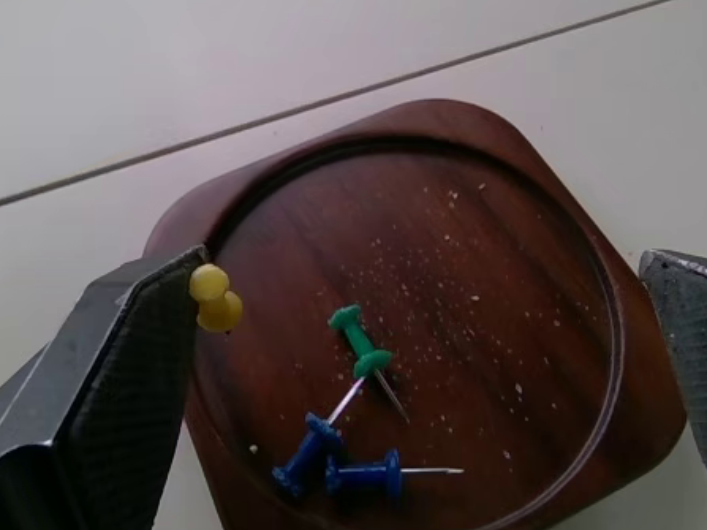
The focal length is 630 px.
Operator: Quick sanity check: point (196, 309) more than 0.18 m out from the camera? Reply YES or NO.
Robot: NO.
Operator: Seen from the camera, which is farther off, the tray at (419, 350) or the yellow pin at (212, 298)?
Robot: The tray is further.
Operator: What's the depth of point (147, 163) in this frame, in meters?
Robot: Its depth is about 0.174 m.
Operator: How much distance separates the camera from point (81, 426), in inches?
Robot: It's about 2.4 in away.
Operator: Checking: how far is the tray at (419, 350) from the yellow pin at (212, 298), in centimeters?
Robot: Just about 7.0 cm.
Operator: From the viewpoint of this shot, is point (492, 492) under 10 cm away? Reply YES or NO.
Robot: NO.
